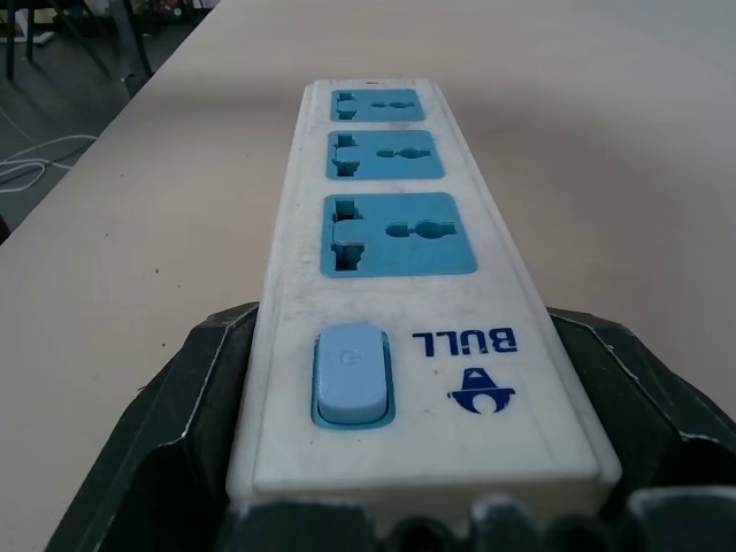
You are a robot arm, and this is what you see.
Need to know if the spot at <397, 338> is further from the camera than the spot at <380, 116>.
No
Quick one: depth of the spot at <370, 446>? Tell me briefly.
Around 2.4 in.
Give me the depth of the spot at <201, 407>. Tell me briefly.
Maybe 2.4 in.
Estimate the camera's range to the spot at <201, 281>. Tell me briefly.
5.7 in, roughly.
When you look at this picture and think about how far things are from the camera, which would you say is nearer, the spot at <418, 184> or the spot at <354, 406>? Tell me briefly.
The spot at <354, 406> is in front.
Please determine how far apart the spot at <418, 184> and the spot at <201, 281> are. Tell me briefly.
About 3.0 in, straight-line.
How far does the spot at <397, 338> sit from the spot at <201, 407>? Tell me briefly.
About 1.2 in.
